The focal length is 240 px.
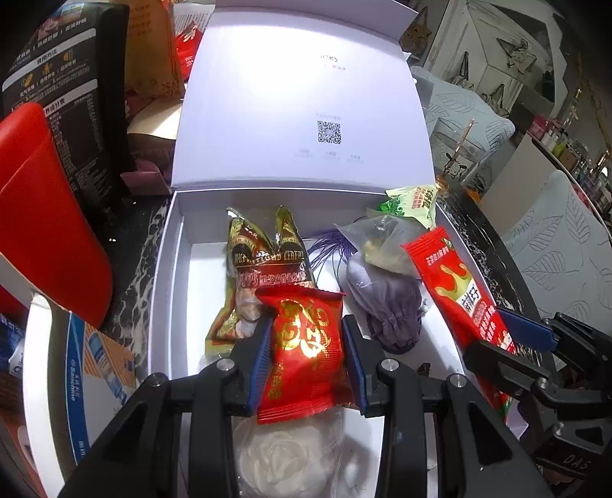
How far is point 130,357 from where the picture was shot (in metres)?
0.111

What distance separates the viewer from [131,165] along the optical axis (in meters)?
0.166

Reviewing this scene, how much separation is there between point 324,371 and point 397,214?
0.115 metres

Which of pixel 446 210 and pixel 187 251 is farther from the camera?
pixel 446 210

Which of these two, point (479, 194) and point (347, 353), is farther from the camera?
point (479, 194)

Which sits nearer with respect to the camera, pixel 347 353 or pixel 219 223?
pixel 347 353

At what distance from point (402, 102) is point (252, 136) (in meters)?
0.153

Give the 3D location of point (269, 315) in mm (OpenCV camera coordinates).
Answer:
(-18, 28, 112)

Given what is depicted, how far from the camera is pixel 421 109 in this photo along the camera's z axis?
185 mm

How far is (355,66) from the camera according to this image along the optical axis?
0.162m

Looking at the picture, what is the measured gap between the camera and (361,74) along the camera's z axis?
6.46 inches

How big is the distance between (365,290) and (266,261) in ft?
0.229

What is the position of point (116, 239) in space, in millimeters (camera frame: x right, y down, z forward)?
(-172, -17, 163)

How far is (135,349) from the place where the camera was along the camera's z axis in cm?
12.1

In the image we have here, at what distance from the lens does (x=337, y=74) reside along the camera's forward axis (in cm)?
15.8

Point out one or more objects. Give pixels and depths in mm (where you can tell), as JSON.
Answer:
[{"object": "box lid", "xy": [302, 103], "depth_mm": 151}, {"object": "black packet", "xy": [72, 99]}, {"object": "gold cereal packet", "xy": [264, 260], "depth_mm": 129}, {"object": "green packet", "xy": [413, 203], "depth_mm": 157}, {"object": "white pastry", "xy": [283, 456], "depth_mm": 91}, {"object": "open white gift box", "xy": [168, 245], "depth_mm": 118}]

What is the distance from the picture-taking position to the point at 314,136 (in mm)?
155

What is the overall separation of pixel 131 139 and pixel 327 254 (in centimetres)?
21.2
